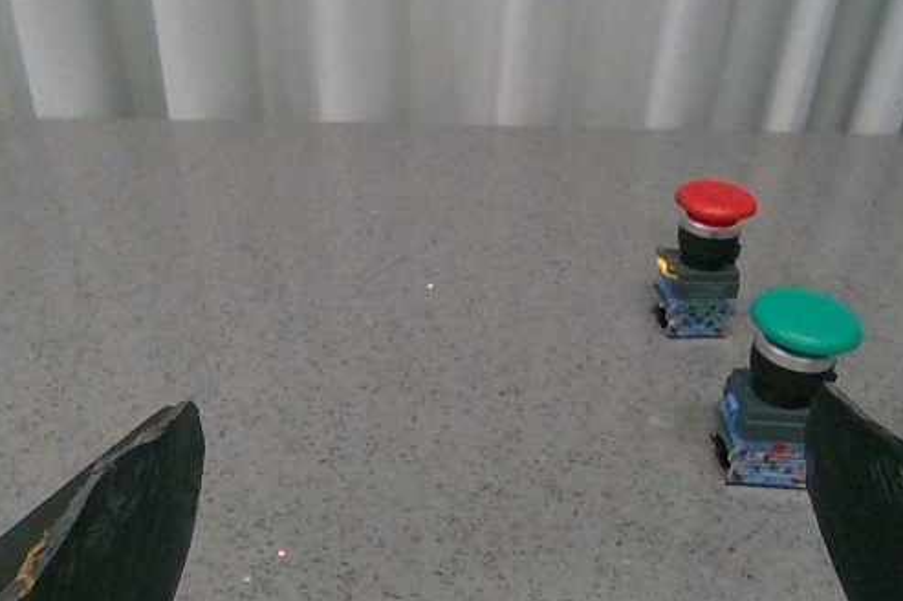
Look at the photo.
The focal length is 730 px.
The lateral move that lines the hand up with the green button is 13 cm to the right.
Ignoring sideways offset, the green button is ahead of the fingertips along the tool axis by 14 cm.
